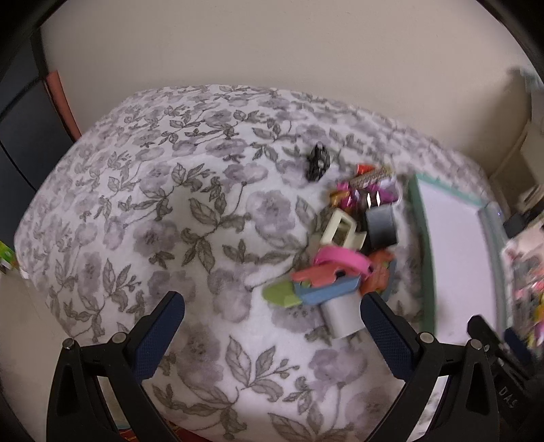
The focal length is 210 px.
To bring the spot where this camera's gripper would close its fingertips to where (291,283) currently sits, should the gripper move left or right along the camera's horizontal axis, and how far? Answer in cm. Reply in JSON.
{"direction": "right", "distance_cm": 2.1}

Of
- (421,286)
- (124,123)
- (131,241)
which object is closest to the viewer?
(421,286)

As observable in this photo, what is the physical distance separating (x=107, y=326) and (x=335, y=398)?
0.29 meters

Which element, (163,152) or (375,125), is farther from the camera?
(375,125)

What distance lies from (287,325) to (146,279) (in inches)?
6.97

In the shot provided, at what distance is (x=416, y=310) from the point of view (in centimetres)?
20.8

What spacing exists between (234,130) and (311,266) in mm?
290

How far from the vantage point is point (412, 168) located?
330 millimetres

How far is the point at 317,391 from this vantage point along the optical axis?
16.9cm

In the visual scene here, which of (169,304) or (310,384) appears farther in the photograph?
(310,384)

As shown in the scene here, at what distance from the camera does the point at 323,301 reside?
0.639 feet

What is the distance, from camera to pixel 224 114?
394mm

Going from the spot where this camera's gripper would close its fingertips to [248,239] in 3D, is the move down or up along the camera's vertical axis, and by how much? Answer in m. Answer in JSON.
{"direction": "up", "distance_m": 0.028}

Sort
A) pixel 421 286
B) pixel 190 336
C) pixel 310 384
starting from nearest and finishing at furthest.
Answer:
pixel 310 384, pixel 190 336, pixel 421 286

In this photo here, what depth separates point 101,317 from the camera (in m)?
0.19

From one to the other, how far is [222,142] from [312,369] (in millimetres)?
370

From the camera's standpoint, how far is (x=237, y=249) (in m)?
0.25

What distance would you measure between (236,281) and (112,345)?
17.5 centimetres

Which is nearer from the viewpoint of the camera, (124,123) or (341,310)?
(341,310)

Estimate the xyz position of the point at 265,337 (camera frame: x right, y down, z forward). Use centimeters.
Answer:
(-0.6, 10.8, 19.9)

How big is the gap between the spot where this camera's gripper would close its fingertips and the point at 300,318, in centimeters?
10.1

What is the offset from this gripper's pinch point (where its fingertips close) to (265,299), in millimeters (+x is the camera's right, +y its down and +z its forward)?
(-6, 36, 88)

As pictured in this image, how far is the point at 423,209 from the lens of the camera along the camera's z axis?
9.80 inches

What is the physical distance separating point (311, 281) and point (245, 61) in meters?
0.58

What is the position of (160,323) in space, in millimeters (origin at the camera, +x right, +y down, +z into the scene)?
(-50, 41, 79)

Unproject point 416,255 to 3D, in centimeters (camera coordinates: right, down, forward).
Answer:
(20.7, 3.1, 24.4)

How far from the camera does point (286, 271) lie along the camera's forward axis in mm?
235
